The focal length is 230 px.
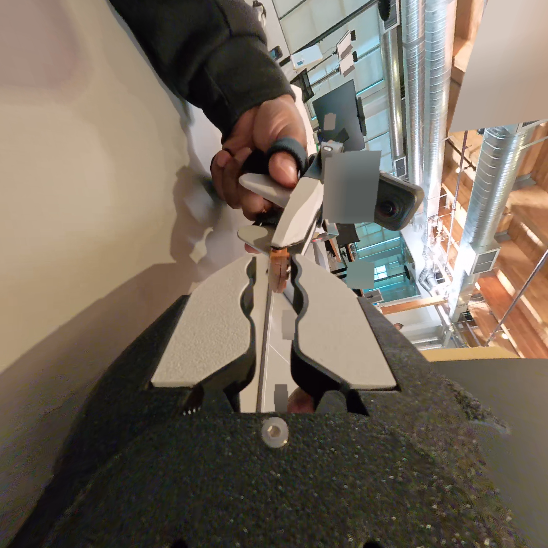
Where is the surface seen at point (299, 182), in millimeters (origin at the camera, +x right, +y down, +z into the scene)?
(17, -61, 152)

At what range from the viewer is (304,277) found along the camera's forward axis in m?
0.11

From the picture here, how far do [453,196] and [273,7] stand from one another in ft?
16.76

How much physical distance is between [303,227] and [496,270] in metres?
5.65

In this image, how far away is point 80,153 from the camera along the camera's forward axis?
0.414 feet

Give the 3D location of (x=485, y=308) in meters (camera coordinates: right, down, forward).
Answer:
(4.375, 0.716, 4.746)

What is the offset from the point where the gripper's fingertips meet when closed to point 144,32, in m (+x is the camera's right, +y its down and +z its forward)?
(-0.109, -0.194, 0.049)

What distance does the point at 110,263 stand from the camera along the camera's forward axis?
0.12 m

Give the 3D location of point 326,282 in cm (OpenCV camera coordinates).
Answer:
(2.3, 0.4, 10.3)

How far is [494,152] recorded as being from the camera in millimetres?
2588

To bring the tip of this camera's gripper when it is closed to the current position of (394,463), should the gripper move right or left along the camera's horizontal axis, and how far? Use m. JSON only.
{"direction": "right", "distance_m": 0.024}

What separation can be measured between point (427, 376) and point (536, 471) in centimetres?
59.7

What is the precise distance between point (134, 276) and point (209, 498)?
123 mm

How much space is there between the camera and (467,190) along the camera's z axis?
4.19 meters

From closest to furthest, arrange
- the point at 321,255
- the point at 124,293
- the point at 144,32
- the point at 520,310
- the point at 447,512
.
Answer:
the point at 447,512, the point at 124,293, the point at 144,32, the point at 321,255, the point at 520,310

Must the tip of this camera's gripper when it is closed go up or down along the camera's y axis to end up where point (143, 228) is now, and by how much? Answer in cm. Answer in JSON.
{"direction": "up", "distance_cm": 2.0}

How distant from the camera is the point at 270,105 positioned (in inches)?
8.20

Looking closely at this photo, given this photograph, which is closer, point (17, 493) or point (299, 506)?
point (299, 506)

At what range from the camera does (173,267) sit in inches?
6.44

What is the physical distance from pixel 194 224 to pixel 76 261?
10.0 centimetres

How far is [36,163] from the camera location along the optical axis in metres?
0.11

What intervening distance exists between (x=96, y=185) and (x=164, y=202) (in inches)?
1.90

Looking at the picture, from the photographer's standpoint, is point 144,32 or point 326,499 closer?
point 326,499

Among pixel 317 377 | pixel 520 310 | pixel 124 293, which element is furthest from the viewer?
pixel 520 310

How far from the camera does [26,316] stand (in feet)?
0.29

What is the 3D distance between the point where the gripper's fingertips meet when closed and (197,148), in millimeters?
173

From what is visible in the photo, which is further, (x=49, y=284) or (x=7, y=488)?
(x=49, y=284)
